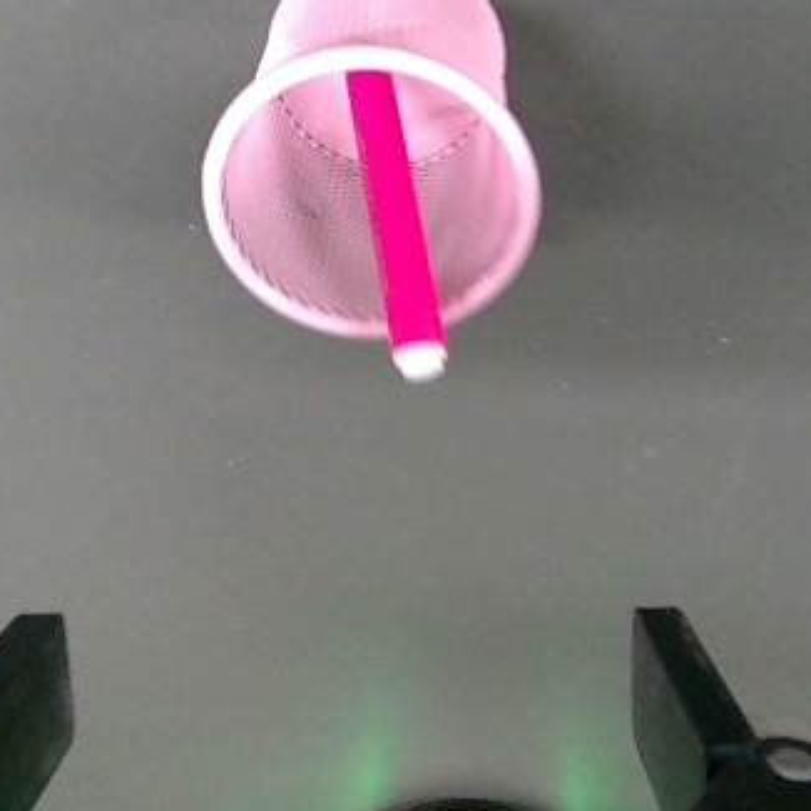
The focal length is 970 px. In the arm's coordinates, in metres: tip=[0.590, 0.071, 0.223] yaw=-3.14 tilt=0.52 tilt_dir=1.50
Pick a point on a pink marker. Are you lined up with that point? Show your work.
Pink marker: pixel (411, 299)
Going straight down, the gripper lands at: (393, 260)
Offset right in the image ≈ 0.005 m
Offset up in the image ≈ -0.008 m
Image right, in the arm's axes = (cos(yaw), sin(yaw)) = (cos(-3.14), sin(-3.14)) = (-1.000, -0.002)
Image up, in the arm's axes = (-sin(yaw), cos(yaw)) = (0.002, -1.000)
Move = offset right · image right + offset up · image up = 0.005 · (-1.000, -0.002) + (-0.008) · (0.002, -1.000) = (-0.005, 0.008) m
Target = tip + move = (0.590, 0.071) + (-0.005, 0.008) = (0.585, 0.079) m
Length of the move = √((-0.005)² + 0.008²) = 0.009 m
Lined up (within 0.02 m)? 0.009 < 0.02, so yes
